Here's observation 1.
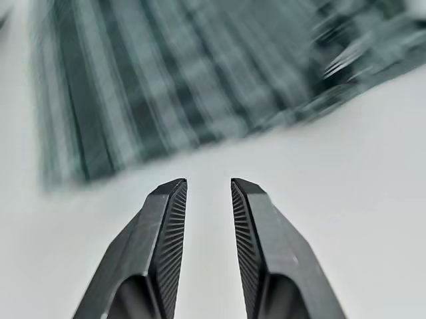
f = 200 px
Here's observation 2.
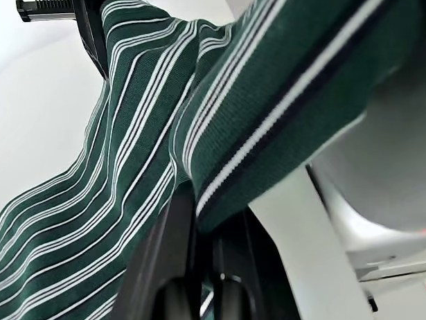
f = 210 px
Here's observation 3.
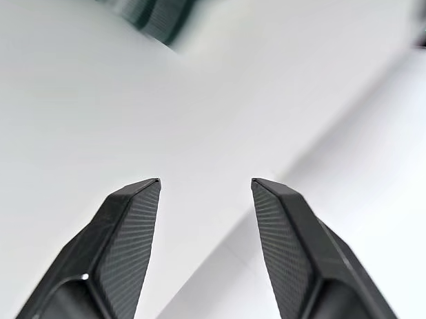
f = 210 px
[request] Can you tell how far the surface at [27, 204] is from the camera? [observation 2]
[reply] Roughly 195 millimetres
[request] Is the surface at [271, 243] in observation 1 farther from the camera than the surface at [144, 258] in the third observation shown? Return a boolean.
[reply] False
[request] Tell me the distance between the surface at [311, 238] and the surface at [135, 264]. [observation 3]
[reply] Roughly 57 millimetres
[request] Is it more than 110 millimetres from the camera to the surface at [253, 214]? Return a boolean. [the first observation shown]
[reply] False
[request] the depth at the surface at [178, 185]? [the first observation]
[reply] Roughly 81 millimetres
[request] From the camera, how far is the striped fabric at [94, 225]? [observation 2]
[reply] Roughly 157 millimetres
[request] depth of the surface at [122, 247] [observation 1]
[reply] Roughly 59 millimetres
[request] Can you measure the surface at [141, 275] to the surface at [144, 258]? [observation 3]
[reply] Roughly 6 millimetres
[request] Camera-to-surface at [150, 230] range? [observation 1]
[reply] Roughly 61 millimetres
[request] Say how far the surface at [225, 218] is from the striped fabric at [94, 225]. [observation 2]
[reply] Roughly 137 millimetres
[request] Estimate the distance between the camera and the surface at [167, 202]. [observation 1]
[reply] Roughly 69 millimetres
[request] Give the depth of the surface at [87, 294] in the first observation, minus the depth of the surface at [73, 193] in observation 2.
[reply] -139 millimetres
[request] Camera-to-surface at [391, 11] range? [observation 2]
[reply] Roughly 49 millimetres
